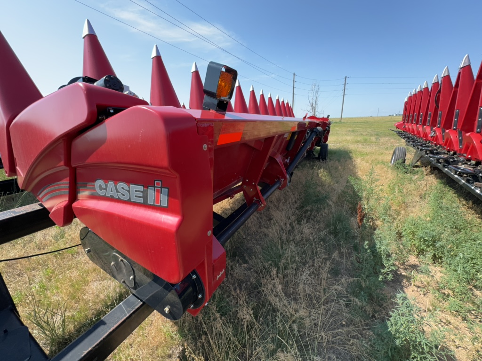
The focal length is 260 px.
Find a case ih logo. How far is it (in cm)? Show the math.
Location: (134, 192)
Opposite edges: (94, 185), (167, 196)
Apparent size = sqrt((167 - 94)^2 + (196 - 185)^2) = 74 px
True size: about 31.0 cm
Distance from the camera = focal length * true size / apparent size = 260 * 31.0 / 74 = 108.9 cm
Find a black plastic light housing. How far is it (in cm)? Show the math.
Location: (218, 86)
Opposite edges: (214, 110), (222, 64)
Apparent size = sqrt((222 - 214)^2 + (110 - 64)^2) = 47 px
True size: about 23.9 cm
Distance from the camera = focal length * true size / apparent size = 260 * 23.9 / 47 = 132.2 cm
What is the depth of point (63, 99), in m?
1.16
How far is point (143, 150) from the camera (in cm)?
100.2
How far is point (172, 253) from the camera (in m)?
1.06
